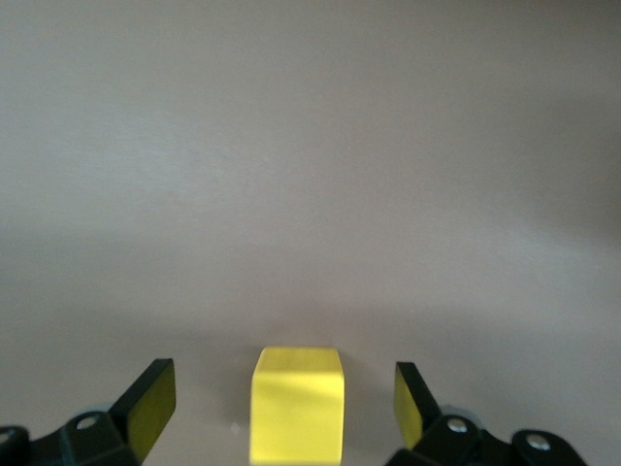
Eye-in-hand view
Input: Check whether the distance from the camera to point (231, 319) is below 20 inches. Reply YES or NO.
Output: YES
Input: farther from camera: point (327, 176) than the yellow block at pixel (296, 404)? Reply YES or NO.
Output: YES
Input: How far from the camera would you say point (107, 74) is? Report lengths in inches. Number only.
Output: 9.9
Input: Distance of point (591, 37) from the lens? Report lengths in inches. Number only.
Output: 9.8
